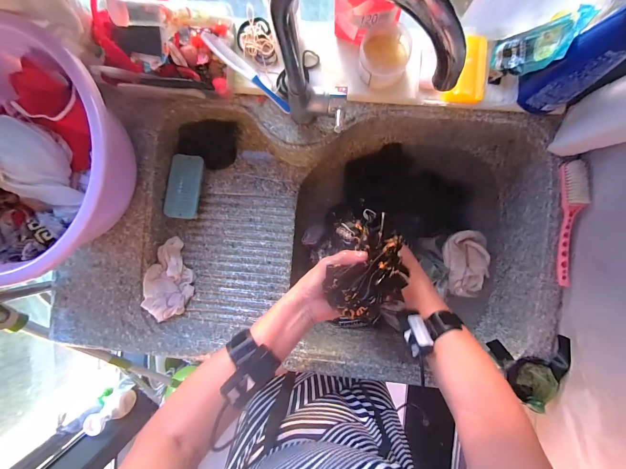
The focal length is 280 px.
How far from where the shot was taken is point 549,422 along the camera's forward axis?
52.9cm

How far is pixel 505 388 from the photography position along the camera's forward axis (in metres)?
0.355

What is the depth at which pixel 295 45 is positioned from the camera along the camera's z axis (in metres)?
0.332

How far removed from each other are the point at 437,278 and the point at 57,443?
1407mm

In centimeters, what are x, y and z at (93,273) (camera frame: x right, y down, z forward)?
(-44.4, 8.0, 57.7)

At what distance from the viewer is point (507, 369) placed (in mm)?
525

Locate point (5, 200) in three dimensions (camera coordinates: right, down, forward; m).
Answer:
(-0.524, -0.058, 0.487)

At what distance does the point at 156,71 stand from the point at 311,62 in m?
0.269

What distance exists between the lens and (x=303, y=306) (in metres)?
0.395

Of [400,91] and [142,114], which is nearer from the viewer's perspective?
[400,91]

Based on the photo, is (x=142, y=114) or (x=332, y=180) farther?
(x=332, y=180)

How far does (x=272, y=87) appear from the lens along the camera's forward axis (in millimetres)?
523

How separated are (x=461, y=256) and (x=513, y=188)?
183mm

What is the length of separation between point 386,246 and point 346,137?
0.351 meters

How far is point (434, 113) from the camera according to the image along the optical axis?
0.532 m

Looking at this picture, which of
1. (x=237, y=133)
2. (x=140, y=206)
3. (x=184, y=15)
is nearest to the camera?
(x=184, y=15)

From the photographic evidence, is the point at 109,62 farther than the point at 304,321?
Yes

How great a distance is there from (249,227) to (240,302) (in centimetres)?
16.1

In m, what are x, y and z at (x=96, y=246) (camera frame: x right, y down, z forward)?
(-0.442, 0.025, 0.580)

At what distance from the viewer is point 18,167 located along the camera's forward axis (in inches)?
17.03

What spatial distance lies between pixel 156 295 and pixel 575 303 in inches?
30.54

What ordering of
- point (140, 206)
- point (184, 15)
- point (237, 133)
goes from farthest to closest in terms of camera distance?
point (237, 133) → point (140, 206) → point (184, 15)

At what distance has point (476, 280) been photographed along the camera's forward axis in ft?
2.216
